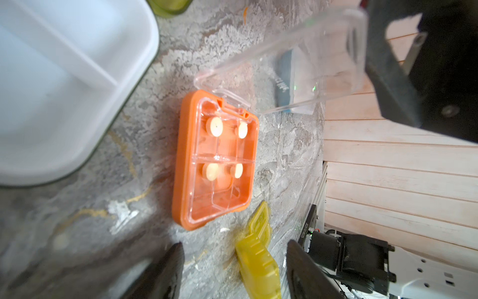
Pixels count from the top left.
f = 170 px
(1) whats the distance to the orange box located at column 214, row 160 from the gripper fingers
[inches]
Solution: roughly 1.9 in
